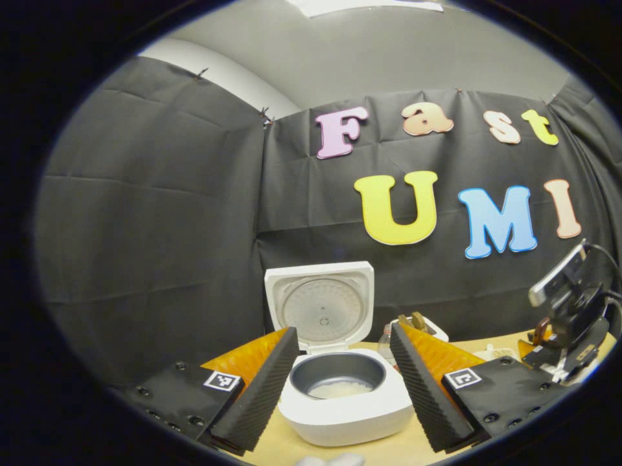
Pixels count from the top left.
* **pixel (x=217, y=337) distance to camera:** 30.6 in.
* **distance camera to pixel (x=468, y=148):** 26.3 in.
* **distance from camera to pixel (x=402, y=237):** 30.8 in.
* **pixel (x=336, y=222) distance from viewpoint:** 36.6 in.
